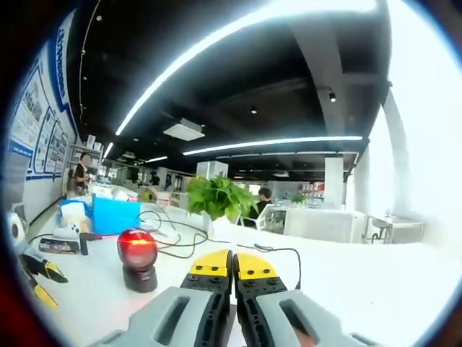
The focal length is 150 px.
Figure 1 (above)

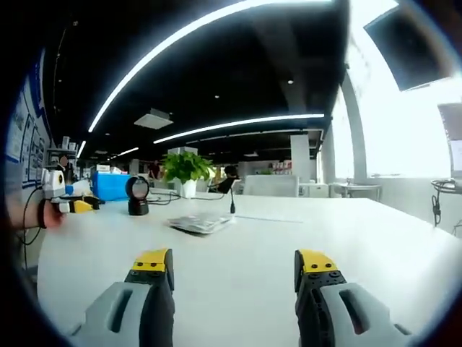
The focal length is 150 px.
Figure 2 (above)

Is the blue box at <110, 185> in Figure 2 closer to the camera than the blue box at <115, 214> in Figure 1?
No.

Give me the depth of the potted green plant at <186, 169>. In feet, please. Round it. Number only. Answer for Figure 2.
3

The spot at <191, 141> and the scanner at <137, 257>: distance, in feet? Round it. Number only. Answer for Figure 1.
16

